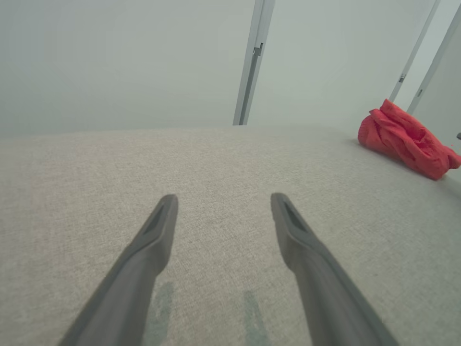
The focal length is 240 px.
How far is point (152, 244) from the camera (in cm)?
7.4
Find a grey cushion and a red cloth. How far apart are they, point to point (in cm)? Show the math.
Grey cushion: at (39, 202), depth ≈ 16.3 cm
Red cloth: at (394, 135), depth ≈ 37.6 cm
Offset in the image plane ≈ 41.2 cm
Depth offset = 37.6 − 16.3 = 21.3 cm
Total distance = √(offset in the image plane² + depth offset²) = √(41.2² + 21.3²) = 46.4 cm
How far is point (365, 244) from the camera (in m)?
0.190
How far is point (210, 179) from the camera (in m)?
0.229
